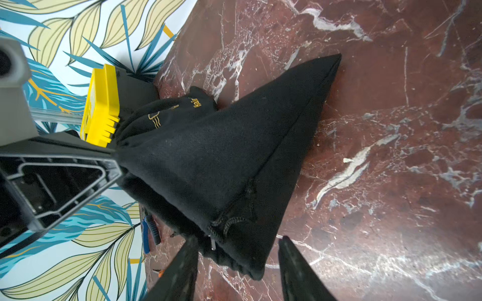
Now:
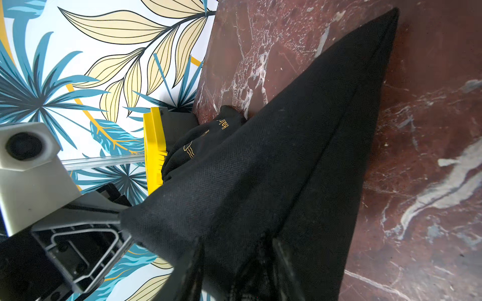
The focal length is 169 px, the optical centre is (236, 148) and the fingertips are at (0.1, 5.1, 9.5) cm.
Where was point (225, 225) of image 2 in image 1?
[213, 173]
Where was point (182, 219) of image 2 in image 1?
[179, 162]
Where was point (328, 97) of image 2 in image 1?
[293, 100]
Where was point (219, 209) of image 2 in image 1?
[210, 160]
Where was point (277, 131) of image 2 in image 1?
[260, 111]
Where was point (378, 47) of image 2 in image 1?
[326, 76]
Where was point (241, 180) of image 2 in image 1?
[230, 140]
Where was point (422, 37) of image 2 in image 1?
[350, 79]
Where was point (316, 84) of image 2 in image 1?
[287, 89]
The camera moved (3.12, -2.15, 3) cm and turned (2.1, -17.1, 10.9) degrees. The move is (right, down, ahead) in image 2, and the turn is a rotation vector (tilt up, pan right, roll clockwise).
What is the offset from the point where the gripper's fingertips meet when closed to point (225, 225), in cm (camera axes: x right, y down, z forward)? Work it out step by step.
Same point in image 1: (213, 173)
Lens distortion: small
Corrected for the turn = (213, 173) rotated by (-2.1, 17.1, -10.9) degrees = (269, 179)
Shift in y = 179 - 225 = -46 px
Pixels from centre = 179 - 148 = 31 px
Depth = (focal length * move down - pixels from centre * move ahead) / shift = (169 * (-2.15) - 31 * 3) / (-46) = (-363.35 - 93) / (-46) = -456.35 / (-46) = 9.9 cm
Right of the camera ≈ -0.7 cm
Down from the camera ≈ 4.3 cm
Offset = (right, down, depth) - fingertips = (-0.7, 4.3, 9.9) - (0.1, 5.1, 9.5) = (-0.8, -0.8, 0.4) cm
Between the fingers? maybe
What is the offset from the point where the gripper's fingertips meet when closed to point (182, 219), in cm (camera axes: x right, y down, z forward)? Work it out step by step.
Same point in image 1: (179, 162)
Lens distortion: small
Corrected for the turn = (179, 162) rotated by (-2.1, 17.1, -10.9) degrees = (235, 173)
Shift in x = 235 - 182 = 53 px
Pixels from centre = 235 - 236 = -1 px
Depth = (focal length * move right - pixels from centre * move ahead) / shift = (169 * 3.12 - (-1) * 3) / 53 = (527.28 - (-3)) / 53 = 530.28 / 53 = 10.0 cm
Right of the camera ≈ -3.2 cm
Down from the camera ≈ 3.9 cm
Offset = (right, down, depth) - fingertips = (-3.2, 3.9, 10.0) - (0.1, 5.1, 9.5) = (-3.3, -1.2, 0.5) cm
Between the fingers? maybe
